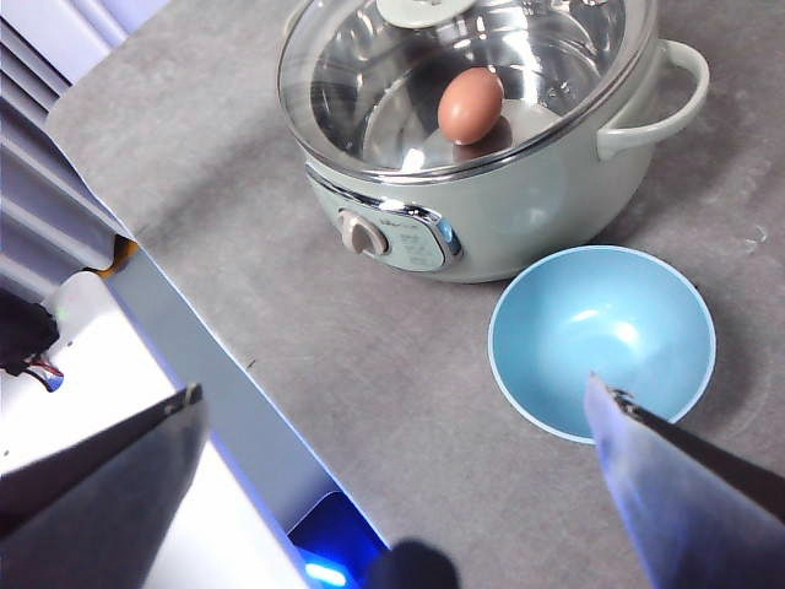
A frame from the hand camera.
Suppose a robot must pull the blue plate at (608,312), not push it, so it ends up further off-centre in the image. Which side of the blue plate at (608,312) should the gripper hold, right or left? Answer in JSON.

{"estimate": "right"}

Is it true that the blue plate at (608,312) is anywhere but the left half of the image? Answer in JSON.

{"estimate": "yes"}

